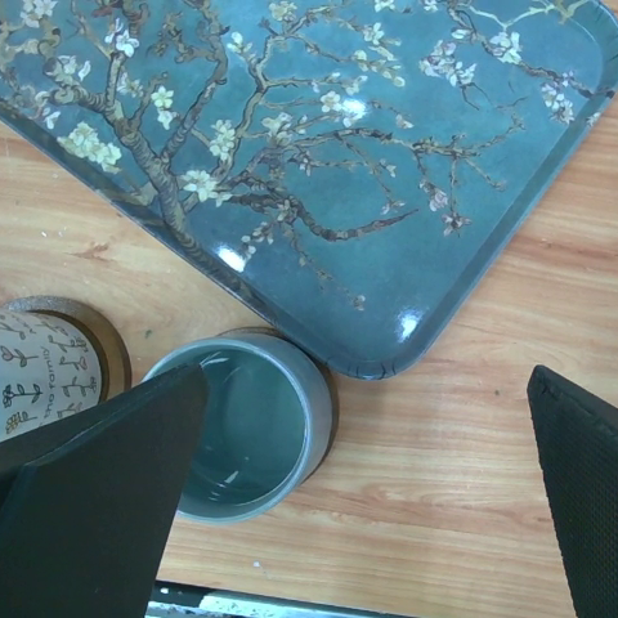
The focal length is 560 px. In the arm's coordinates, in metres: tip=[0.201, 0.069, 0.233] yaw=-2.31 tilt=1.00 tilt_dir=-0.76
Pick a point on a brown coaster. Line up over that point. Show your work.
Brown coaster: at (71, 309)
Spot straight below the gripper: (367, 377)
Offset right in the picture ≈ -0.193 m
Offset up in the picture ≈ 0.044 m
Picture right, in the arm's axes = (cos(yaw), sin(yaw)) = (cos(-2.31), sin(-2.31)) = (-0.674, -0.739)
Picture up, in the arm's axes = (-sin(yaw), cos(yaw)) = (0.739, -0.674)
Move = offset right × picture right + offset up × picture up = -0.193 × (-0.674, -0.739) + 0.044 × (0.739, -0.674) = (0.163, 0.113) m
Target = tip + move = (0.201, 0.069) + (0.163, 0.113) = (0.364, 0.182) m
Length of the move = √(0.163² + 0.113²) = 0.198 m
Lined up to begin with (within 0.02 m)? 0.198 ≥ 0.02, so no
